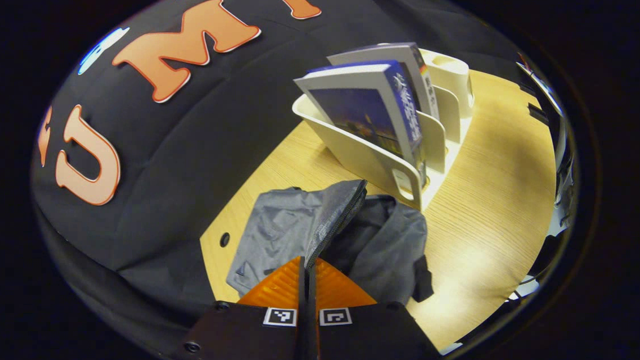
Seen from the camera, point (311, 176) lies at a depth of 46.1 cm.
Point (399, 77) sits 12.9 cm from the camera.
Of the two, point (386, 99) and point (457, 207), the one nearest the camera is point (386, 99).
